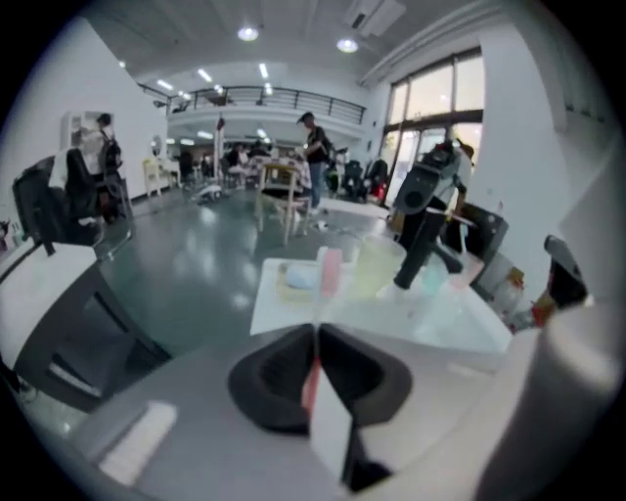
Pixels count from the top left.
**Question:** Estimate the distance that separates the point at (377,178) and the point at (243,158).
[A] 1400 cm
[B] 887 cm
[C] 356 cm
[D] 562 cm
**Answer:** C

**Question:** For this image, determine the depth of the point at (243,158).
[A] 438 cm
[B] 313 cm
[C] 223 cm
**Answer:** B

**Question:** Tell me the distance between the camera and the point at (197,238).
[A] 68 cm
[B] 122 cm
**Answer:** B

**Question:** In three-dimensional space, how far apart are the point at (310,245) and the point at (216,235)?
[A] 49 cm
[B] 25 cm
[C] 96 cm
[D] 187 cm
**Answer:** C

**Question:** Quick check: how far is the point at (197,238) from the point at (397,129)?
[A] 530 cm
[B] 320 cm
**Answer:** A

